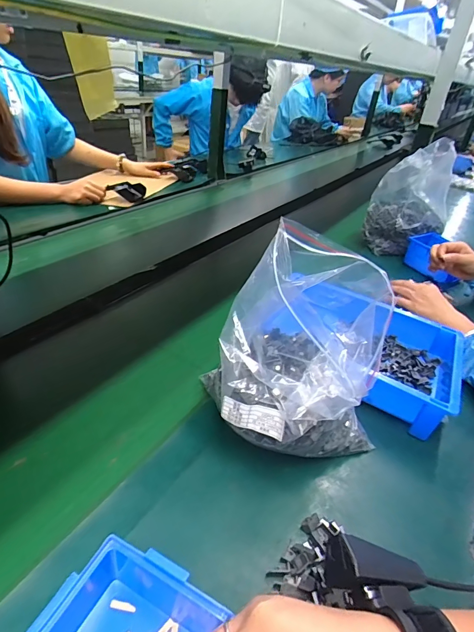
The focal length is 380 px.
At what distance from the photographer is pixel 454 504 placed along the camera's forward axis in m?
0.455

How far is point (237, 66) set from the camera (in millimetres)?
1793

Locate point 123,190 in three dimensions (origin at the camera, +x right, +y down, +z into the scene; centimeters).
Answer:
(-35.7, -39.5, 118.6)

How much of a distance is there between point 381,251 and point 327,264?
0.731 meters

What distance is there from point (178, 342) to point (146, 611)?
37.5 cm

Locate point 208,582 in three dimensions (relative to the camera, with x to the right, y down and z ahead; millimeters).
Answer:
(-26, 247, 349)

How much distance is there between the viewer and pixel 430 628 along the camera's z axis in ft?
0.708

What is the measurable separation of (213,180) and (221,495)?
1288 mm

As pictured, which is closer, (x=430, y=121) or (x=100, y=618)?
(x=100, y=618)

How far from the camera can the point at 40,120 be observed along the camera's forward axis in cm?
129.1

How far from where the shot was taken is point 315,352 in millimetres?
484

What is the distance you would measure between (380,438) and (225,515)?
24.0 centimetres

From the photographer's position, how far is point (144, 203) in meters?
1.218

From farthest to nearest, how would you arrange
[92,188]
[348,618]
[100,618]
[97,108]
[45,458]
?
[92,188], [97,108], [45,458], [100,618], [348,618]

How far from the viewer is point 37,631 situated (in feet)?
0.838

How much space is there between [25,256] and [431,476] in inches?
35.78

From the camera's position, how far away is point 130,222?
1.138 m

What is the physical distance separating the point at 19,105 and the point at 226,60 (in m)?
0.668

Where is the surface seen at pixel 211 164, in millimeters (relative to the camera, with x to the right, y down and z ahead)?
(-99, -584, 1455)

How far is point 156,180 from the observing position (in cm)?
143.5

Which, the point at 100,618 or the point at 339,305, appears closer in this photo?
the point at 100,618

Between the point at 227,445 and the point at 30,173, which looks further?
the point at 30,173

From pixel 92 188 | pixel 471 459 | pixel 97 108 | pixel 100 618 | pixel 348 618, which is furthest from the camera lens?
pixel 92 188
